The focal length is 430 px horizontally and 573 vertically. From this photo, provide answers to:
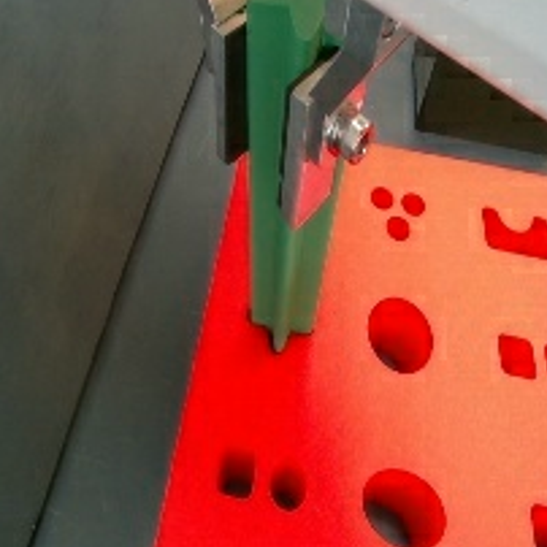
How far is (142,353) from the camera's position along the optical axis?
0.27 metres

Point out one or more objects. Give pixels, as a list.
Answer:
- peg [280, 204]

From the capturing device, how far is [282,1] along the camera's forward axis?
11.2cm

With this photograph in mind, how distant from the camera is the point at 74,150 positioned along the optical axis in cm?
27.2

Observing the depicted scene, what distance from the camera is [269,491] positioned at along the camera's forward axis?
0.646 feet

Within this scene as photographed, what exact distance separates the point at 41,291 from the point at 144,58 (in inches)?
6.83

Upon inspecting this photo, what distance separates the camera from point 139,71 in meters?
0.33

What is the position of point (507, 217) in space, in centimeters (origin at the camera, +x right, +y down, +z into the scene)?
(14.8, -2.7, 27.8)

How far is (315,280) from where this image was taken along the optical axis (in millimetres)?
189

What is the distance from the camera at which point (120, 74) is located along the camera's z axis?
1.031ft

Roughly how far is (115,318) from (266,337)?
115mm

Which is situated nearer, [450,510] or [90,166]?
[450,510]

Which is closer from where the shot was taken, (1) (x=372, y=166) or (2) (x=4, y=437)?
(2) (x=4, y=437)

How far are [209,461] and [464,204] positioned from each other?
0.654 ft

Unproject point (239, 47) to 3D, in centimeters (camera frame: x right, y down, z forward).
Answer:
(-1.0, -5.0, 12.2)

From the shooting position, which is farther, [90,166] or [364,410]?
[90,166]

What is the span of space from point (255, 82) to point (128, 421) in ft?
0.62

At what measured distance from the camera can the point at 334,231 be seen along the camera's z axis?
0.862 ft
